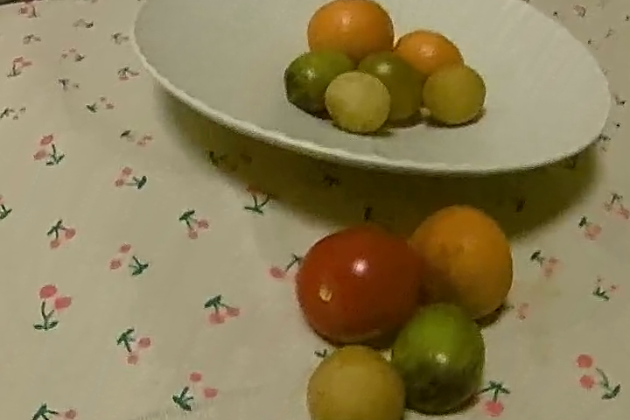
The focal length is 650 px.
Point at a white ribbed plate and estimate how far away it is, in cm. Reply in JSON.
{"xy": [222, 27], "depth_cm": 28.9}
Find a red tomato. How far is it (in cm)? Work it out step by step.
Location: (358, 280)
Edge pixels: (299, 299), (421, 270)
Apparent size = √((421 − 299)² + (299 − 270)²) = 125 px
Actual size ≈ 3.7 cm
Depth = focal length × actual size ÷ apparent size = 650 × 3.7 ÷ 125 = 19.2 cm
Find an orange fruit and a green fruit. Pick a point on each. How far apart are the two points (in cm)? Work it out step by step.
Orange fruit: pixel (460, 245), depth ≈ 19.0 cm
Green fruit: pixel (436, 355), depth ≈ 17.2 cm
Difference across the image ≈ 3.4 cm
Depth difference = 19.0 − 17.2 = 1.8 cm
Total distance = √(difference across the image² + depth difference²) = √(3.4² + 1.8²) = 3.8 cm
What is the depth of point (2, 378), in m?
0.19
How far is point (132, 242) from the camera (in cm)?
22.0
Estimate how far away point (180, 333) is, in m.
0.20
